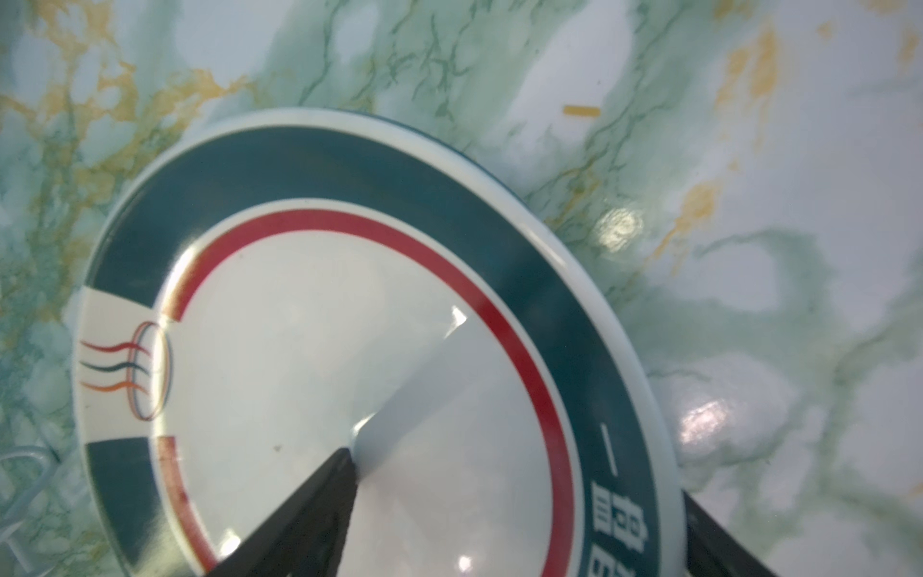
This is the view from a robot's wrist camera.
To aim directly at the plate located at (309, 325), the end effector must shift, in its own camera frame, up.
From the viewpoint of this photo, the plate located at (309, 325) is 97 mm away.
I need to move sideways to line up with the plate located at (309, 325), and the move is 53 mm left.
